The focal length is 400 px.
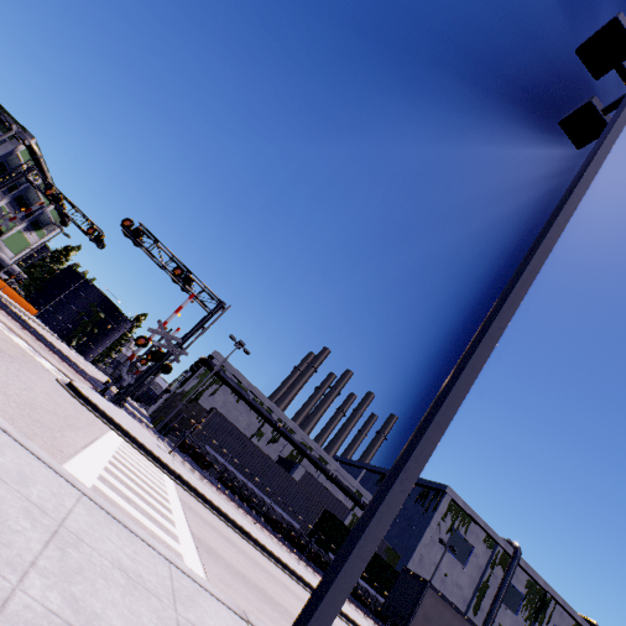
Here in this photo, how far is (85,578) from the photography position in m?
2.84

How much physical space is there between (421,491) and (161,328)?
1615 inches

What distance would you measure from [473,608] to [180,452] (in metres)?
39.1

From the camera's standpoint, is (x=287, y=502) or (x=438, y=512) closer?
(x=287, y=502)

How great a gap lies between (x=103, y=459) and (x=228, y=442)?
23468 millimetres

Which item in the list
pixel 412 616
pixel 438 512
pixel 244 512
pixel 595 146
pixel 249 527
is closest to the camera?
pixel 595 146

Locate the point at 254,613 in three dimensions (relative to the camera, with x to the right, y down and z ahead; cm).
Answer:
(-98, 515, 672)

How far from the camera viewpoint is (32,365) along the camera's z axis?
1369cm

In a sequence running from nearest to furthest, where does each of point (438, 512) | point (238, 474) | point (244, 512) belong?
point (244, 512)
point (238, 474)
point (438, 512)

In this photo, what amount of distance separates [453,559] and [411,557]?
20.7 feet

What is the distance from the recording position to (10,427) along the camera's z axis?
4549 mm

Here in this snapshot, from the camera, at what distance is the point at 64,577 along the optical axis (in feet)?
8.69

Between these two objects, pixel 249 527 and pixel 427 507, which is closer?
pixel 249 527

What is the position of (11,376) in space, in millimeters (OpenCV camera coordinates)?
(-6691, 1449, 9185)

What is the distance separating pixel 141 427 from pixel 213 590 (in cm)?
2119

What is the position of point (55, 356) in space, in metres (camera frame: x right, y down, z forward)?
(-14.96, 2.63, 23.89)

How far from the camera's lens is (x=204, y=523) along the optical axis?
37.3 feet

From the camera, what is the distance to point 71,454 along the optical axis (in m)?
6.99

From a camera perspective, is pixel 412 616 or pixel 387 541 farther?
pixel 387 541

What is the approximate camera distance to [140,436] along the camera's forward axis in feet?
57.3

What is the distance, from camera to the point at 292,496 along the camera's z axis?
31.8 metres

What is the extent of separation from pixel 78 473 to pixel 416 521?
4893 cm

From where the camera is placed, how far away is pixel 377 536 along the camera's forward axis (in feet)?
10.3
